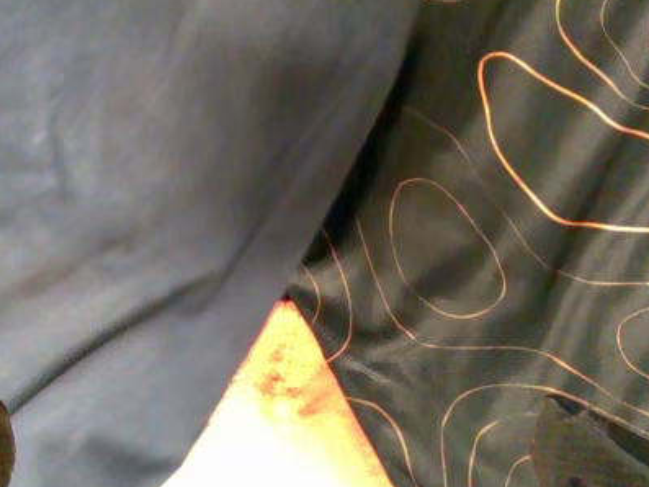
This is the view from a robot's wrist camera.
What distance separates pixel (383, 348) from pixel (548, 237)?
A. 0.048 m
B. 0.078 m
B
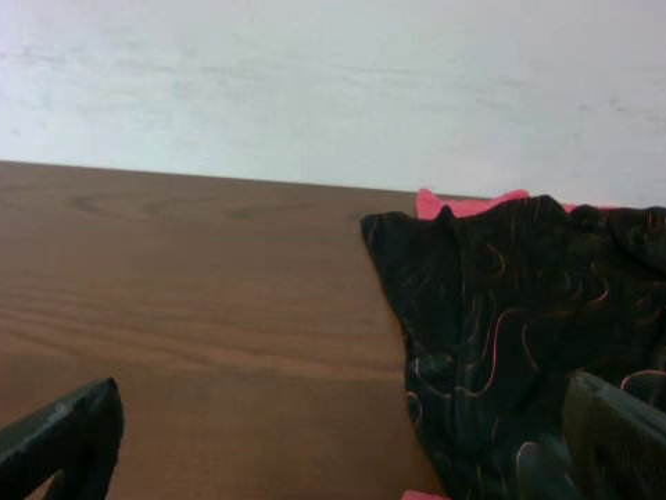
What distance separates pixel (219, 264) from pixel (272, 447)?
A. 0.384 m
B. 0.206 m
B
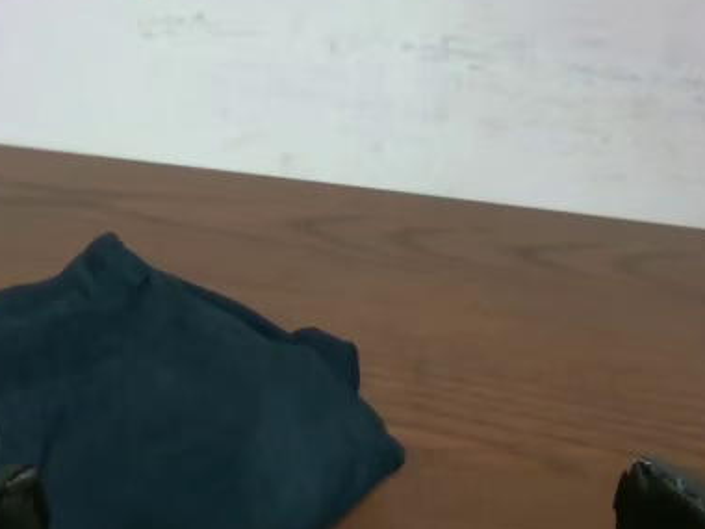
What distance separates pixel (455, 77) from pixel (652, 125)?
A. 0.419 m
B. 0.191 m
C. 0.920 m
B
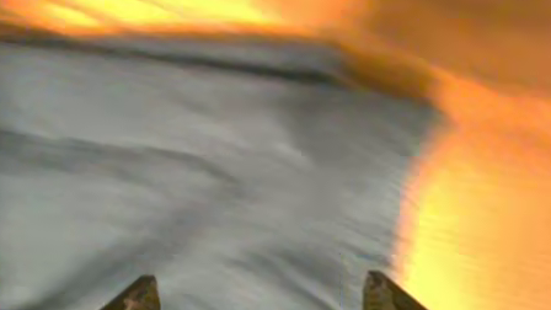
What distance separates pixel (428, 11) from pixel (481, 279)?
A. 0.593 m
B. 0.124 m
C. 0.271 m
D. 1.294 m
B
